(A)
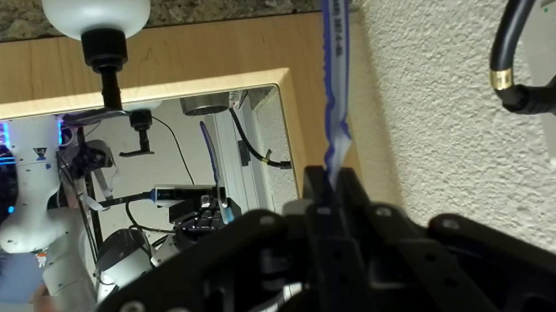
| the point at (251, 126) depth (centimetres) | 100.4 |
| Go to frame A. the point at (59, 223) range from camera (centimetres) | 124.4 |
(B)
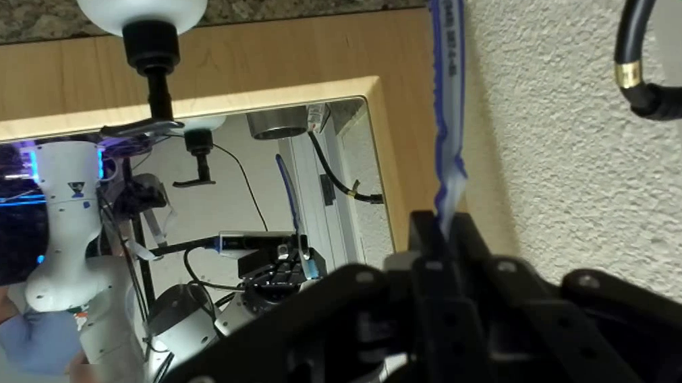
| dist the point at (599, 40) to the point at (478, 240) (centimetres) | 21.3 |
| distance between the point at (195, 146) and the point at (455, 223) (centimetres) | 40.4 |
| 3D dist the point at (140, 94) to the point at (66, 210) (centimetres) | 99.2 |
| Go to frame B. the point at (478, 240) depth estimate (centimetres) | 14.5 |
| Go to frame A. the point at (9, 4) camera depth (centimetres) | 36.1 |
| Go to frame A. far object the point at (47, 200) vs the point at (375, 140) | point at (47, 200) |
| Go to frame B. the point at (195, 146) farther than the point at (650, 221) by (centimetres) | 23.5 |
